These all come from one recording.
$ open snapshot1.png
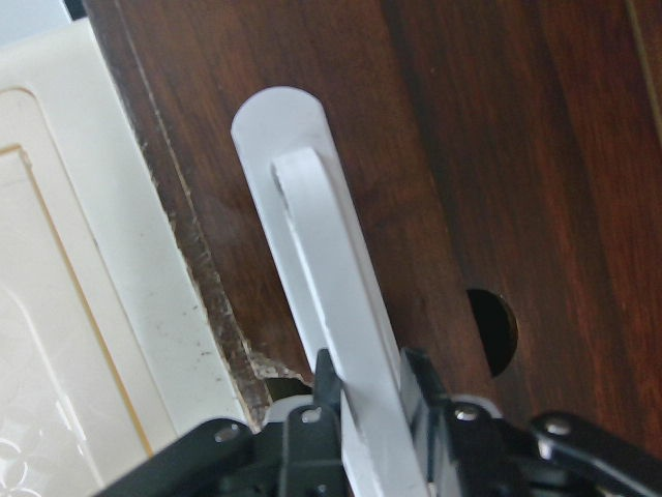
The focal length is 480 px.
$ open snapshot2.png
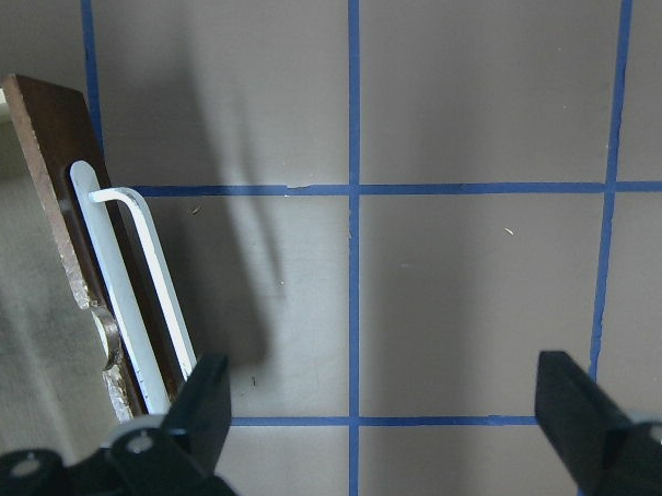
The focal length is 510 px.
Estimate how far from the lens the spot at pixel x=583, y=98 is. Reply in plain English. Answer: About 451 mm from the camera.
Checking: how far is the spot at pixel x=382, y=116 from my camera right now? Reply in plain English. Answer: The depth is 463 mm.
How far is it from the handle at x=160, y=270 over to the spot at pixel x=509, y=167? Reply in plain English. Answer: Just about 317 mm.
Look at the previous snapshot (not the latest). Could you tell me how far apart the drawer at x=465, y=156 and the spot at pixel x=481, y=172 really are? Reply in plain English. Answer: Just about 9 mm.
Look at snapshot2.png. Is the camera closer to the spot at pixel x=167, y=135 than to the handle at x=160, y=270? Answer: nope
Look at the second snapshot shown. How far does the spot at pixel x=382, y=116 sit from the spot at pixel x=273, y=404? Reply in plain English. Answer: I'd say 304 mm.
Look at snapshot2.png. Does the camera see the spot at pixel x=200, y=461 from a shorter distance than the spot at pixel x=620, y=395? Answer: yep
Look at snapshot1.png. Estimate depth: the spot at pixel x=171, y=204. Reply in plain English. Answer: Approximately 171 mm.
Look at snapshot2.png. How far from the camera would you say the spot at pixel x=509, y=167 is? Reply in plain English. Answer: Roughly 467 mm.
